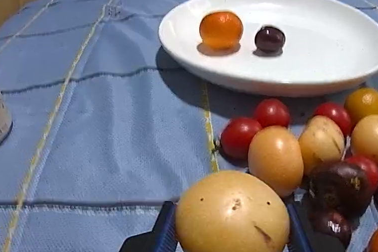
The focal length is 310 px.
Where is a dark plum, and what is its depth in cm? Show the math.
Location: (269, 38)
Opposite edges: (267, 56), (272, 26)
Apparent size = sqrt((272 - 267)^2 + (56 - 26)^2) = 30 px
Physical size ≈ 3.2 cm
Depth = focal length * physical size / apparent size = 310 * 3.2 / 30 = 33.1 cm
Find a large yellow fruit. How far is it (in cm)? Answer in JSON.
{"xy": [232, 225], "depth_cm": 9.8}
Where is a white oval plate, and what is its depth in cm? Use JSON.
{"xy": [336, 64], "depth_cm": 31.0}
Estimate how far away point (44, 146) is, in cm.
24.0
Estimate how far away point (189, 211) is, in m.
0.104
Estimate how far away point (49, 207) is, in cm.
19.5
